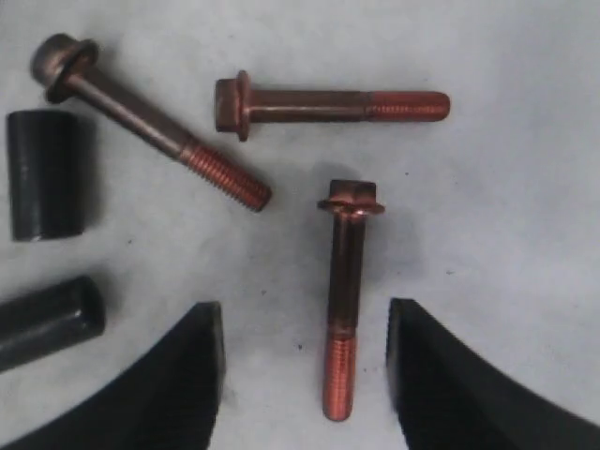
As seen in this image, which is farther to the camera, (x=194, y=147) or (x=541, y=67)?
(x=541, y=67)

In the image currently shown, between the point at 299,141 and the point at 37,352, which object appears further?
the point at 299,141

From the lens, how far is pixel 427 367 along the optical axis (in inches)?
3.48

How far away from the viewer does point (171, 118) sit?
0.142m

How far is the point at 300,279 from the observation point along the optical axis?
14.9cm

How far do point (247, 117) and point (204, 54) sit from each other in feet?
0.094

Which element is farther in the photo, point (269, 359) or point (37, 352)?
point (269, 359)

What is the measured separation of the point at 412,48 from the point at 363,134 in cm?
3.4

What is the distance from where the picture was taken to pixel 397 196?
0.153 metres

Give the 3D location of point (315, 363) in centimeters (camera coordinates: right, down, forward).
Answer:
(0.7, 5.1, 15.0)

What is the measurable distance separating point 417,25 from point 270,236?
0.085 metres

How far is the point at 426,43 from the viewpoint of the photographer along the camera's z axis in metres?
0.154

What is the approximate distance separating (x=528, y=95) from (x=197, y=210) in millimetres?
119

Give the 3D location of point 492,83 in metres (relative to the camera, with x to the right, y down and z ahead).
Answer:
(0.068, -0.042, 0.157)

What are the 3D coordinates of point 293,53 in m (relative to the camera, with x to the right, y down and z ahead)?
(0.000, -0.050, 0.148)

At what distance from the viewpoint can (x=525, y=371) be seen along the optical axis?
160mm

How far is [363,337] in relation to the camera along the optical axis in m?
0.152

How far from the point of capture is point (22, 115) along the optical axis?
0.123 metres

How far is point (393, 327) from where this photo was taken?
11.2cm

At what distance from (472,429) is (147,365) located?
0.183 feet
